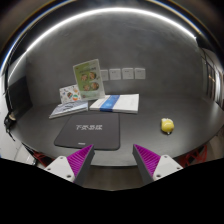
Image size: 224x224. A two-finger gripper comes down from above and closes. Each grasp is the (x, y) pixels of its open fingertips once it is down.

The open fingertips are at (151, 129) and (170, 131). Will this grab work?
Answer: No

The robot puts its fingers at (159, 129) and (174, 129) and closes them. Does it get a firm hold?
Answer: Yes

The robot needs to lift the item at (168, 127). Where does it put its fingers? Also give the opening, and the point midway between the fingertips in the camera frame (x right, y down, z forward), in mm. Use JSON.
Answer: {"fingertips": [[158, 125], [175, 127]], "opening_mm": 90, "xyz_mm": [252, 68, 341]}

